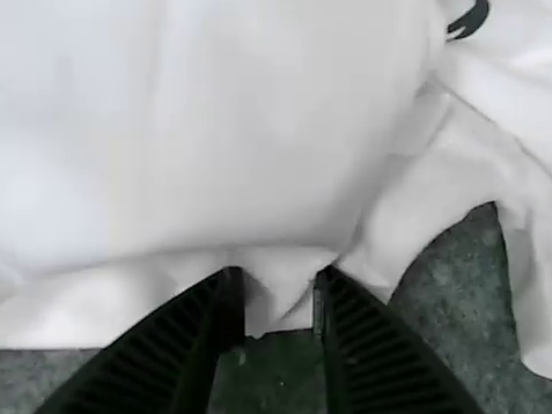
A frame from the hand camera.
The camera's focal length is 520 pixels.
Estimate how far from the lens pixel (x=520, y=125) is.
14.3 centimeters

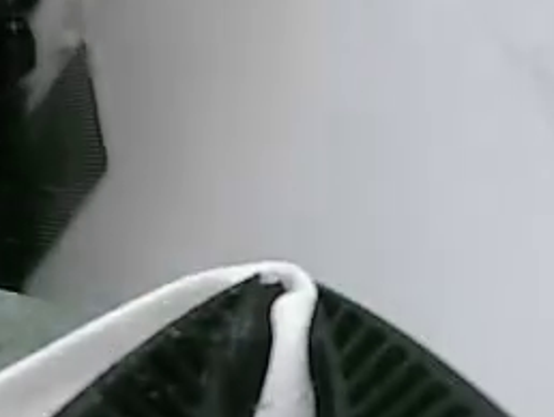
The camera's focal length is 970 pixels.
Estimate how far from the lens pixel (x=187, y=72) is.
111.3 centimeters

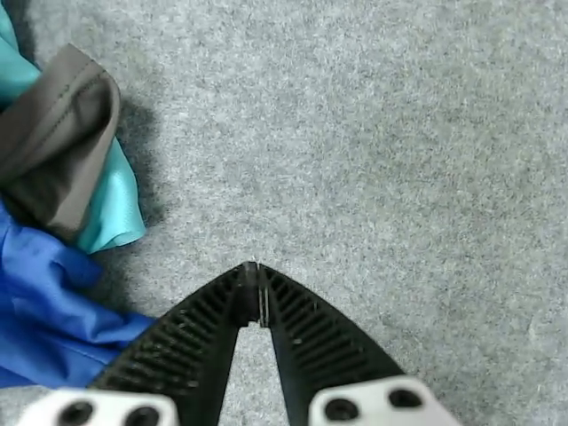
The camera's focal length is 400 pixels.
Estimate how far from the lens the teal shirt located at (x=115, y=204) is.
19.4 centimeters

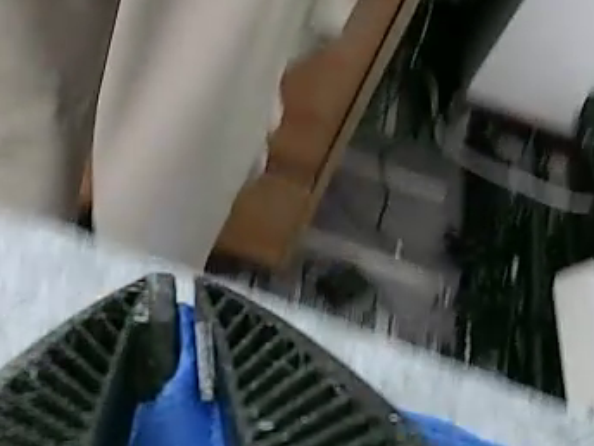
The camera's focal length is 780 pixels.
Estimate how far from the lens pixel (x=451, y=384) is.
32.4 centimeters

